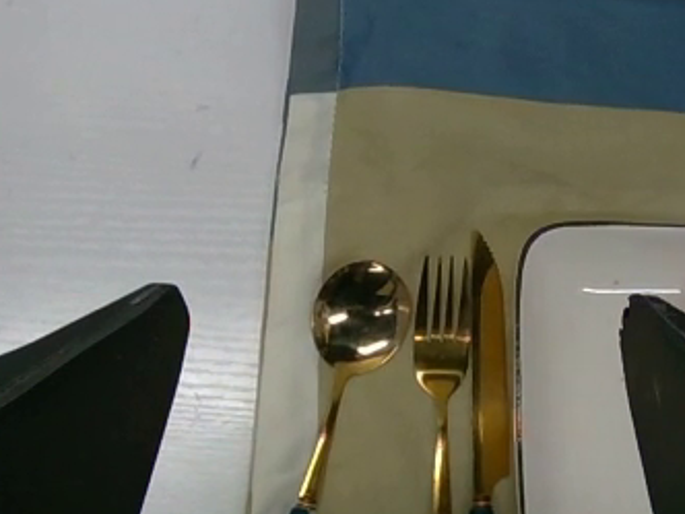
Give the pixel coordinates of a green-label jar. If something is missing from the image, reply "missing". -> missing
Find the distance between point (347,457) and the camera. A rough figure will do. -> 33 cm
